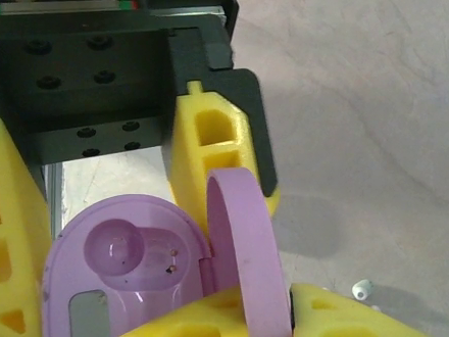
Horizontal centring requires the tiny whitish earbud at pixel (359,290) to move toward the left.
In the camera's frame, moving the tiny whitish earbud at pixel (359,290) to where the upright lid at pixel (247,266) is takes 8.8cm to the left, 10.5cm up and 29.7cm back.
